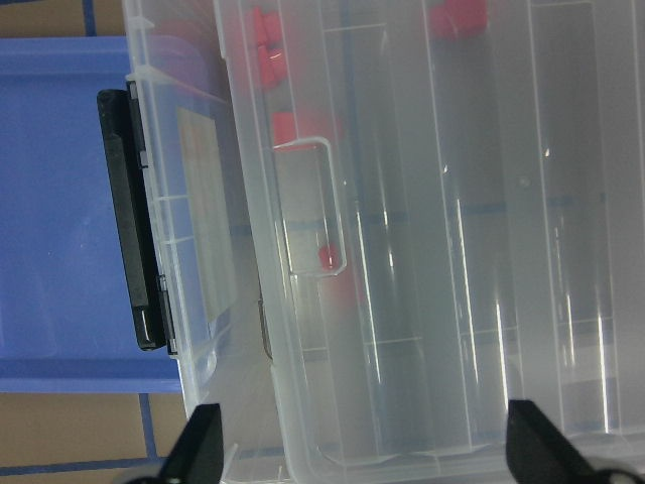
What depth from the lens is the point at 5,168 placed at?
46.0 centimetres

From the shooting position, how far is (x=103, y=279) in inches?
18.60

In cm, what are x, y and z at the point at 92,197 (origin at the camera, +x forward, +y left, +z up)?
(46.3, 23.1, 4.6)

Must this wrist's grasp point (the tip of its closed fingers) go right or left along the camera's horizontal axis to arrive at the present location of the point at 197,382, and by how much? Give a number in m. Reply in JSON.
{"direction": "left", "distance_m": 0.097}

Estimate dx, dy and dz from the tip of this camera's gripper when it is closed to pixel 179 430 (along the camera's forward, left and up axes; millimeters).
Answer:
(332, 165, -139)

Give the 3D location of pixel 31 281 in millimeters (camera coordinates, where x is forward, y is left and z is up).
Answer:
(474, 298, -38)

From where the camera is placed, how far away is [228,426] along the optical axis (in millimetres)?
353

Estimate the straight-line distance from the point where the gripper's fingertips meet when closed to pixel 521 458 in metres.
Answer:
0.051

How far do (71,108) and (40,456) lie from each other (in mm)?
366

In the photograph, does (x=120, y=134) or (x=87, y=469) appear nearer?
(x=120, y=134)

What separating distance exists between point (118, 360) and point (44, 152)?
0.721 ft

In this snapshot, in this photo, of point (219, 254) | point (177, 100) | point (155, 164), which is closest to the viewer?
point (155, 164)

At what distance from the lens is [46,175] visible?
461 mm

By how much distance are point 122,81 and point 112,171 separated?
18.1cm

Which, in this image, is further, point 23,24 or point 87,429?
point 87,429

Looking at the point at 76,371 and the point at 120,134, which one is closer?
the point at 120,134

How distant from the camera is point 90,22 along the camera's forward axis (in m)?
0.441

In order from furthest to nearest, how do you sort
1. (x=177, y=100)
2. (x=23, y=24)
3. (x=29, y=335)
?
1. (x=29, y=335)
2. (x=23, y=24)
3. (x=177, y=100)

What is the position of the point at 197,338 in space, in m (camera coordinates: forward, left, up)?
(0.312, 0.085, -0.063)

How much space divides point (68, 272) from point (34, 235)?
49 mm

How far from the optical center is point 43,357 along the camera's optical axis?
483mm

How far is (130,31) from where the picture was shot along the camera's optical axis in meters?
0.282

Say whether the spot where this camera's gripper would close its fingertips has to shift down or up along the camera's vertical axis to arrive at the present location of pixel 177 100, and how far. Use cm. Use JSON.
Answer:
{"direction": "up", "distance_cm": 15.3}

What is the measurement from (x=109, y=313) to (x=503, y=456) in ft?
1.260

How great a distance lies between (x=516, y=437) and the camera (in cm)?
13.8

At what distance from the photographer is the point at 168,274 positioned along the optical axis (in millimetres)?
298

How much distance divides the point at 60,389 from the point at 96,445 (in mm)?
77
